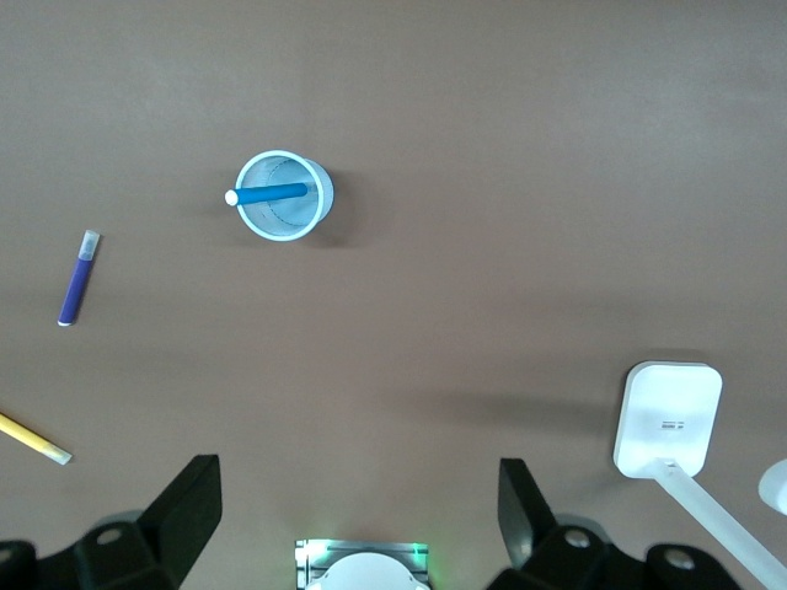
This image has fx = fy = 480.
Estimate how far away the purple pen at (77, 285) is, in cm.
63.7
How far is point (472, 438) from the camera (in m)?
0.659
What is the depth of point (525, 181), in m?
0.570
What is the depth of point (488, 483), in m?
0.677
